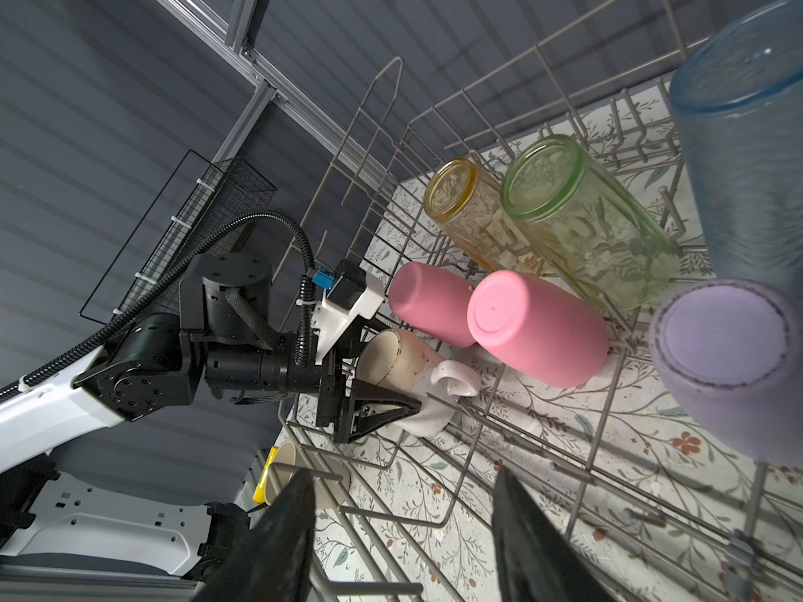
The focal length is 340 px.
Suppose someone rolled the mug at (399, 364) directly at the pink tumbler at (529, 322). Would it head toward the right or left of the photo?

right

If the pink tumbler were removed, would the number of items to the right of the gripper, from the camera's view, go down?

yes

